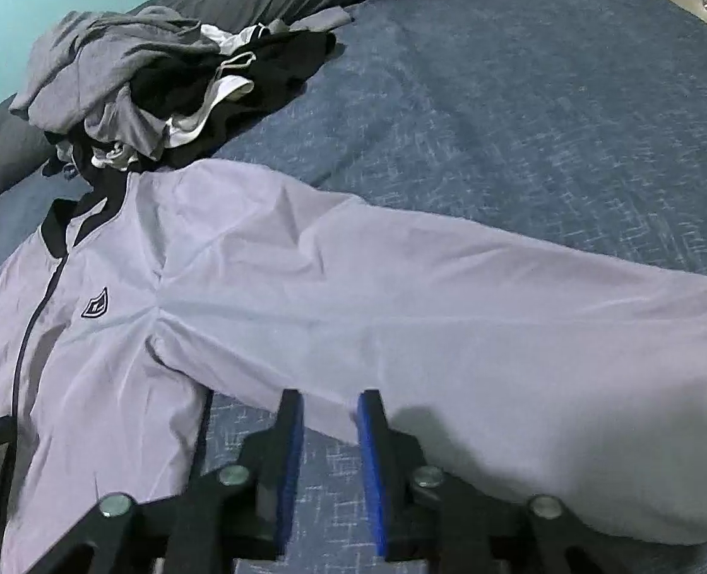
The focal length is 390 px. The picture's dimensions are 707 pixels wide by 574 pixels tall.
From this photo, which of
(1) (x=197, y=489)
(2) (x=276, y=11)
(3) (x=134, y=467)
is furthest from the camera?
(2) (x=276, y=11)

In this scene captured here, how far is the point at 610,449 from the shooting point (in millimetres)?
115

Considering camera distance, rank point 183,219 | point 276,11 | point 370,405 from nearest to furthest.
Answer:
point 370,405
point 183,219
point 276,11

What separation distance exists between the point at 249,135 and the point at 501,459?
40.1 centimetres

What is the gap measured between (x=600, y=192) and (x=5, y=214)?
1.08 m

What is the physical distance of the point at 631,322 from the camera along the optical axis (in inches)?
5.51

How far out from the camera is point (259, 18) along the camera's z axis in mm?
565

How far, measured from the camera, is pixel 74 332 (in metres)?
0.30

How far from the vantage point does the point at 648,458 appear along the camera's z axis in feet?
0.35

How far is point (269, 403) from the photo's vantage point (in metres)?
0.19

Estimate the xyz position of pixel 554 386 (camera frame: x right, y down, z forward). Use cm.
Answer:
(8.2, 3.9, 13.9)

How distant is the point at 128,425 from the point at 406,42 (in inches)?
20.03

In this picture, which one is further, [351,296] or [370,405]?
[351,296]

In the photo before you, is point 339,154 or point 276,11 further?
point 276,11

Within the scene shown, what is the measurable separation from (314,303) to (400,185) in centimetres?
12.0

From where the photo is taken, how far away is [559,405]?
0.438 feet

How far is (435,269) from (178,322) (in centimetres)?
16.6

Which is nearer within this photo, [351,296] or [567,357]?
[567,357]

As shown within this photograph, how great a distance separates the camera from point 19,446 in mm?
246

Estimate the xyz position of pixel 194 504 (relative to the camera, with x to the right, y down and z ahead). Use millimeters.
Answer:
(-32, 44, 65)

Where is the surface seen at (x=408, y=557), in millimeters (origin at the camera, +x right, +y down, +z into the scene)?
(12, 54, 63)

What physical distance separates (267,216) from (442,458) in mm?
197

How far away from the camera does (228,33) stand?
57.5 cm
